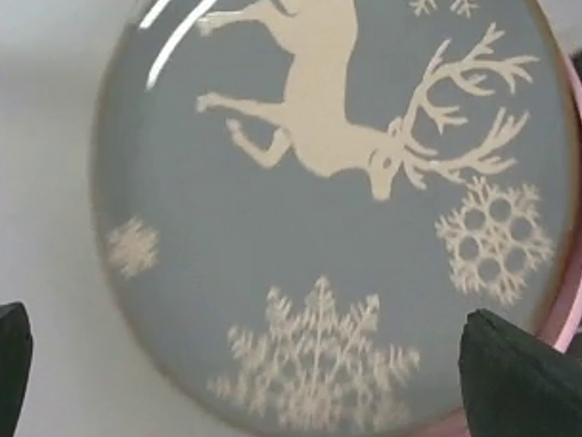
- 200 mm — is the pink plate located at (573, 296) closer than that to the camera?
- No.
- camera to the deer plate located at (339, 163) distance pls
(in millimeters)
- 282 mm.
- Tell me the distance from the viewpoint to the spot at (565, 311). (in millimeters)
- 240 mm.
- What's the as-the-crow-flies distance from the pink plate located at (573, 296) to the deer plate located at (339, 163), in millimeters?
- 94 mm.
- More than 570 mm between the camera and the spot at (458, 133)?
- No.
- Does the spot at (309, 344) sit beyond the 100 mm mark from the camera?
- Yes.
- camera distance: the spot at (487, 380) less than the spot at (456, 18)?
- Yes.
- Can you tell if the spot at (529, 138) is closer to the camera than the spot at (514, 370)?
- No.
